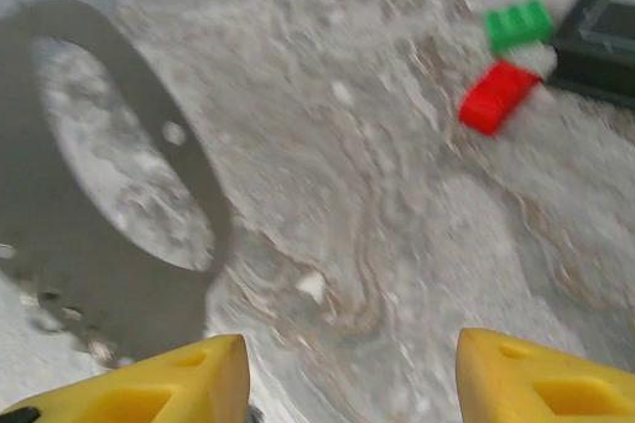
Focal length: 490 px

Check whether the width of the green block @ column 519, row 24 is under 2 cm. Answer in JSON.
{"estimate": false}

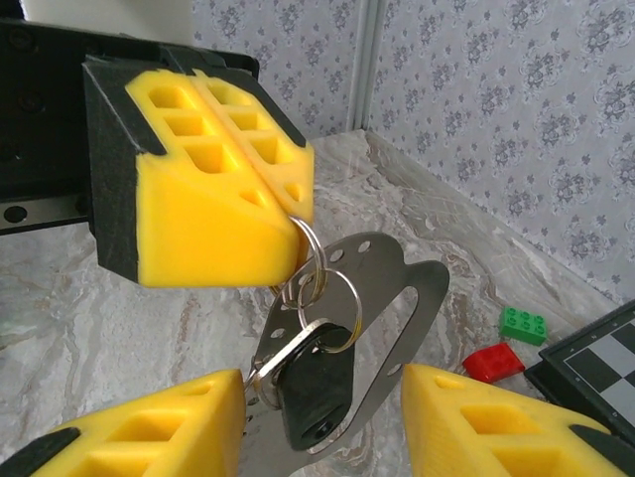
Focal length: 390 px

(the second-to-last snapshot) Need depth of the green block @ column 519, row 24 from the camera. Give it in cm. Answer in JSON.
{"estimate_cm": 38.0}

